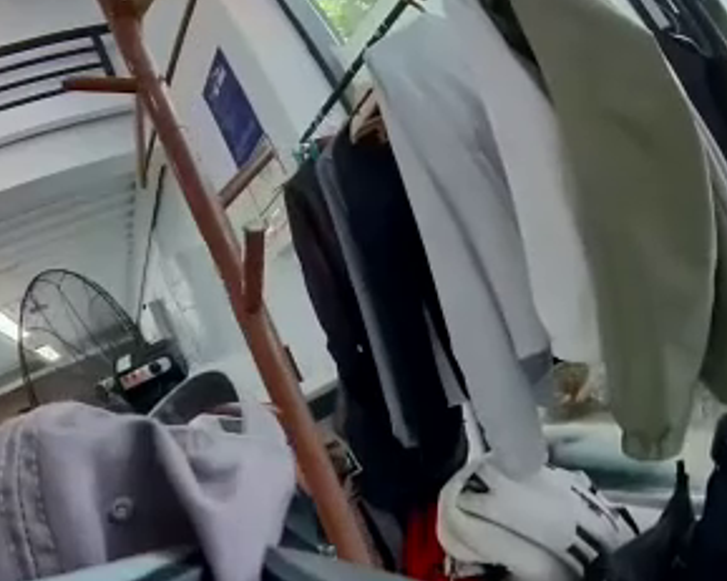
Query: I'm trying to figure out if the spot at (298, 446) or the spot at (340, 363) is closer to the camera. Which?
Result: the spot at (298, 446)
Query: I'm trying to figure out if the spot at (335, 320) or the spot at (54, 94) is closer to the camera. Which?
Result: the spot at (335, 320)
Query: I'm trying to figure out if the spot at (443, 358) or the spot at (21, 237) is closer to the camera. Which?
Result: the spot at (443, 358)
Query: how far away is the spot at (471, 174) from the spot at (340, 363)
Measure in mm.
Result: about 480 millimetres
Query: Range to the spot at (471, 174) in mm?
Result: about 603 millimetres
